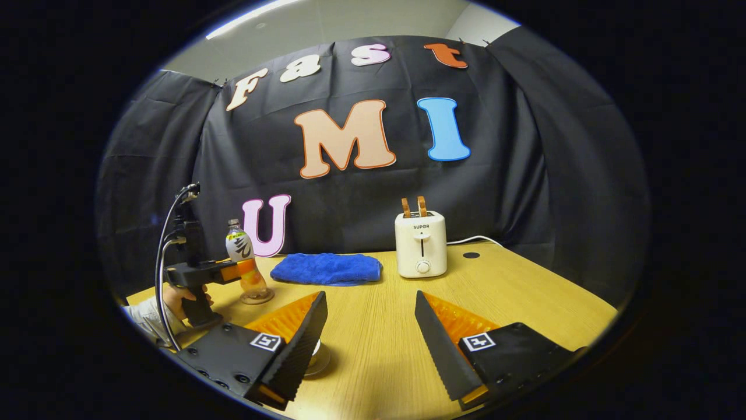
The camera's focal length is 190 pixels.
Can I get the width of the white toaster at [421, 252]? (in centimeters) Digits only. 12.3
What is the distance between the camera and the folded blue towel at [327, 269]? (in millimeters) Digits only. 509
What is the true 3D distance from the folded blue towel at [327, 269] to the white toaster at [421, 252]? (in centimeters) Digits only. 27.5
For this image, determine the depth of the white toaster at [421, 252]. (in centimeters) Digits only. 42.2
